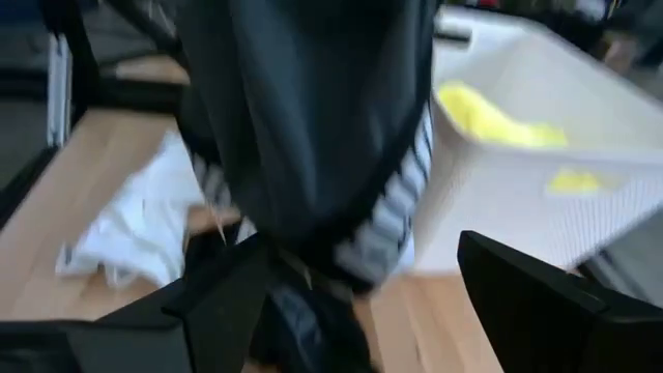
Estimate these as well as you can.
As seen in the photo, which lies farther from the camera: pixel (153,267) or pixel (221,316)? pixel (153,267)
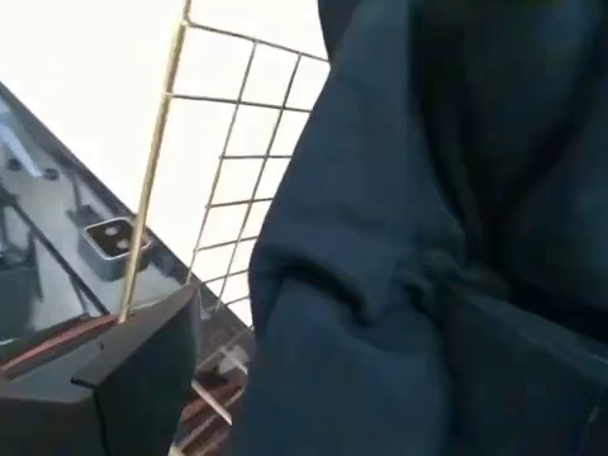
As seen in the photo, which lies farther from the camera: pixel (166,142) or pixel (66,362)? pixel (166,142)
